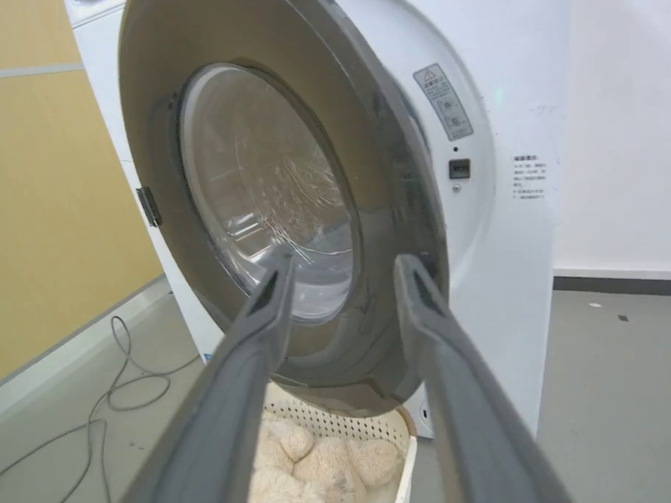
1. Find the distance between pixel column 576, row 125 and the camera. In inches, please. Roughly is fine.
29 inches
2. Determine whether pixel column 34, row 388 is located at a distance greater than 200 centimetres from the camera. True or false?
False
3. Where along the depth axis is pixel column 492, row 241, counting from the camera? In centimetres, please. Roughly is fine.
41 centimetres
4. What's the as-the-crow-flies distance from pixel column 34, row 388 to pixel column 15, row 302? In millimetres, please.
239 millimetres
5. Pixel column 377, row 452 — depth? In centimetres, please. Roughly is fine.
55 centimetres
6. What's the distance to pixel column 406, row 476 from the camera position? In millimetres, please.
423 millimetres
